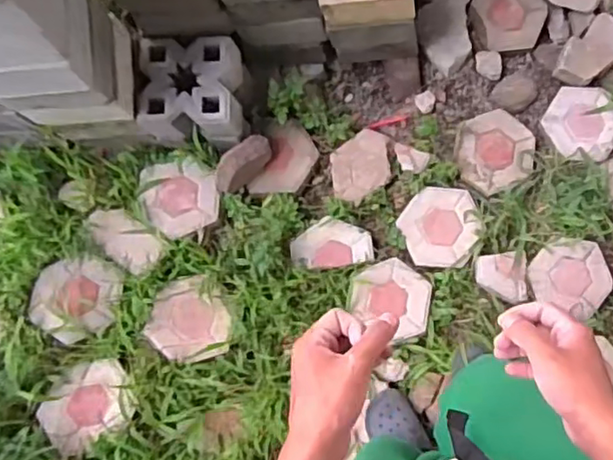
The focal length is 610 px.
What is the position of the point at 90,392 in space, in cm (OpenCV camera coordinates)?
(-45.2, 35.9, 147.7)

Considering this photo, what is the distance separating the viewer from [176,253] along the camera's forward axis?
153.3 cm

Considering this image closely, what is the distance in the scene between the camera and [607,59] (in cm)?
143.2

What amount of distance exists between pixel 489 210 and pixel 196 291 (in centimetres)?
71.5

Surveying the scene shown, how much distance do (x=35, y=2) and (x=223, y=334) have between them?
74.2cm

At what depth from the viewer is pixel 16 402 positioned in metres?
1.444

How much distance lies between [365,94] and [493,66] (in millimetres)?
341

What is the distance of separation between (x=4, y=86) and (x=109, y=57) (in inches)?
7.82

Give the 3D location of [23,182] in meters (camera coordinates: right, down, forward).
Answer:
(-0.615, -0.106, 1.569)

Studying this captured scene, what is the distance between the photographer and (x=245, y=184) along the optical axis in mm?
1553

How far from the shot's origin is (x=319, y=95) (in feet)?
5.118

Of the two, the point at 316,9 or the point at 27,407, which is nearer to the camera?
the point at 316,9

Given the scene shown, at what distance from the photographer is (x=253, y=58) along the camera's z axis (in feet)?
5.120

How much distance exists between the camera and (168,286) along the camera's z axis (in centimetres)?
151.1

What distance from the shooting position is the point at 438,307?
4.720ft

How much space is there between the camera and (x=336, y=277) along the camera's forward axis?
4.844 feet

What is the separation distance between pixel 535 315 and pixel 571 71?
113.1 cm

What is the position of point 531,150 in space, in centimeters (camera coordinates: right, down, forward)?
(56.4, -20.0, 144.4)

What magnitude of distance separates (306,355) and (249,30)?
1.090 meters

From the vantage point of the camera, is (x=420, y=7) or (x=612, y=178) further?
(x=420, y=7)

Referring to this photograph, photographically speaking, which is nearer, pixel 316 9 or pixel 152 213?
pixel 316 9
